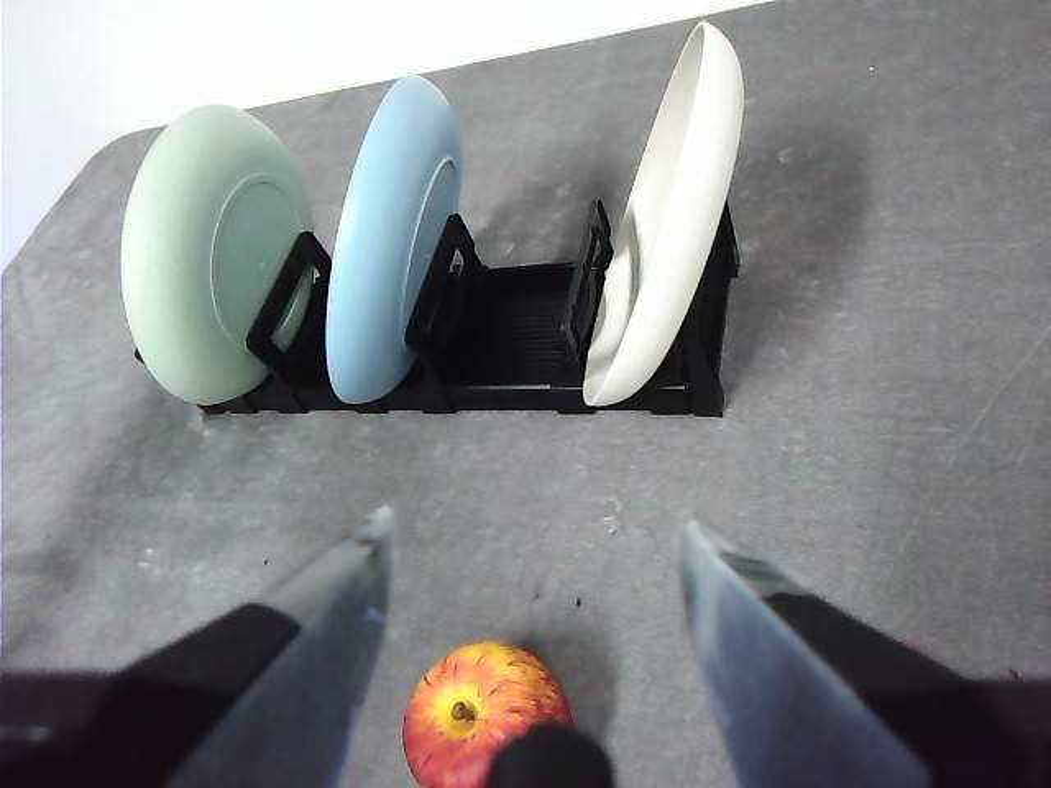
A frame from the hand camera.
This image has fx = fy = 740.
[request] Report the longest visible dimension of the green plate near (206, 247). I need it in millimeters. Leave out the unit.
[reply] 179
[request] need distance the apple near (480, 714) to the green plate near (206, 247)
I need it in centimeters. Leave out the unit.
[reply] 30.2
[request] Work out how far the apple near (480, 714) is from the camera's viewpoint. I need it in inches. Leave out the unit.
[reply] 12.3
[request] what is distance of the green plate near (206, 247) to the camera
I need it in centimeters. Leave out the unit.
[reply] 43.2
